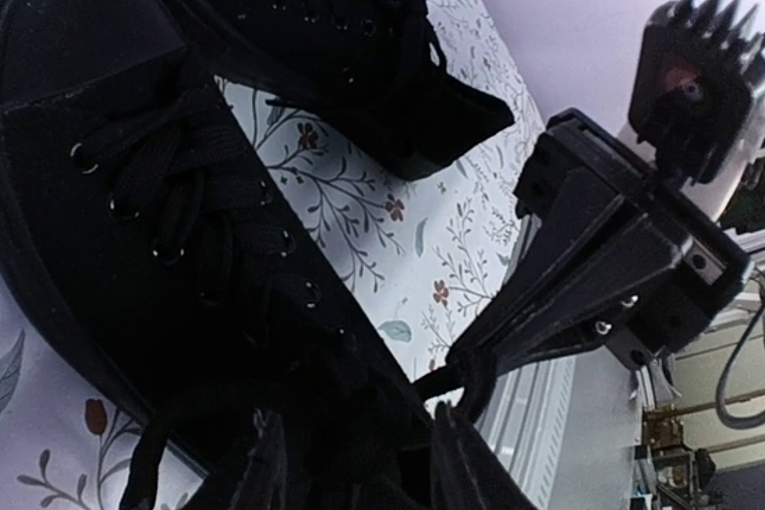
Prompt: The floral cloth at <18, 443> is fixed in place; which horizontal direction should the shoe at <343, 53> be shifted to reach it?
Response: Left

Prompt: Tell me whether the floral cloth at <18, 443> needs to go down or up in the image to reach the shoe.
Response: Up

Prompt: Which way does the floral cloth at <18, 443> need to move relative to the camera to reach the shoe, farther or closer?
Response: Farther

